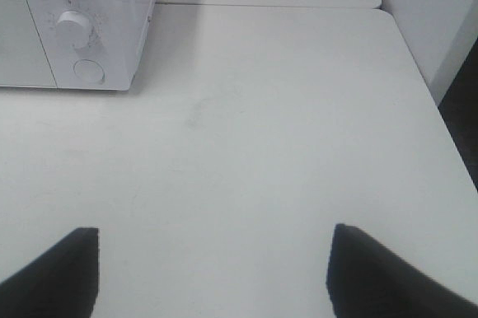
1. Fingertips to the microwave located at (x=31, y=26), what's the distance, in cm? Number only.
43.1
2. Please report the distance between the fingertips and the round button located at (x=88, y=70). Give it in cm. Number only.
43.1
